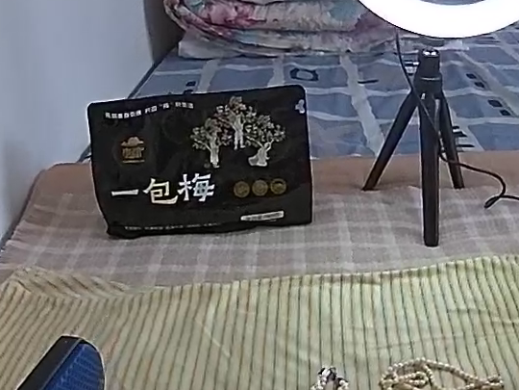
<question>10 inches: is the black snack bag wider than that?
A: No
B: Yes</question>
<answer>A: No</answer>
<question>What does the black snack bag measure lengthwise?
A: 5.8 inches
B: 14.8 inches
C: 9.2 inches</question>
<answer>C: 9.2 inches</answer>
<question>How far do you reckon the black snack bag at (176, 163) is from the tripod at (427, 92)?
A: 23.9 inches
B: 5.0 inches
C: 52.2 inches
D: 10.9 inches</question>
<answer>D: 10.9 inches</answer>
